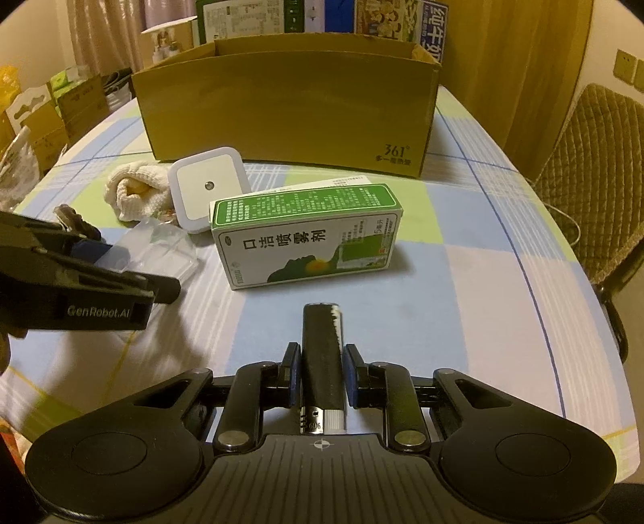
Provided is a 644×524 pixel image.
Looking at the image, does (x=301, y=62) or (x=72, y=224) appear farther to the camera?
(x=301, y=62)

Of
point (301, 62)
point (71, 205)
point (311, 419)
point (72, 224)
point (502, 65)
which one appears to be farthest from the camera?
point (502, 65)

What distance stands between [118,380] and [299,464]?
16.8cm

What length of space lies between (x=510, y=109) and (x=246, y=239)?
0.884m

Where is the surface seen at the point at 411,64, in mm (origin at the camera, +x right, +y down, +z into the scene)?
(79, -186, 206)

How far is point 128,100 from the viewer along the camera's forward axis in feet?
3.683

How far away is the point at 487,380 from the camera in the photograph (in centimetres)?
16.0

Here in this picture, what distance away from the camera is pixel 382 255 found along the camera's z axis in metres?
0.205

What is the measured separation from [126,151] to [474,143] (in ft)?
1.762

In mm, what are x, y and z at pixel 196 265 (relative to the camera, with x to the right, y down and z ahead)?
(-96, -10, 219)

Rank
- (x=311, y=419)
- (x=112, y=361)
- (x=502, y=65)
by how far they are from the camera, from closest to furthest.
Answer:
(x=311, y=419), (x=112, y=361), (x=502, y=65)

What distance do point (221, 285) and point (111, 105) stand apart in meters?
1.521

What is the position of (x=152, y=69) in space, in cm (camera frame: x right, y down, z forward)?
(-18.3, -22.7, 23.1)

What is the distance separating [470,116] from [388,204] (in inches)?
18.06

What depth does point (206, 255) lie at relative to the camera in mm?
226

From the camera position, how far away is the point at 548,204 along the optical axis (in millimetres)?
687

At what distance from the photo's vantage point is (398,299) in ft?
0.659

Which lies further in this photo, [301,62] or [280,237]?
[301,62]

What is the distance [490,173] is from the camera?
32.5 centimetres

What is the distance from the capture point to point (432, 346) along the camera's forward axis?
0.178 meters

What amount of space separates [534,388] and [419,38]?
66.4 centimetres

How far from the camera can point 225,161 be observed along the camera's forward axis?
0.755 feet

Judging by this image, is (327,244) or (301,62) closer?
(327,244)
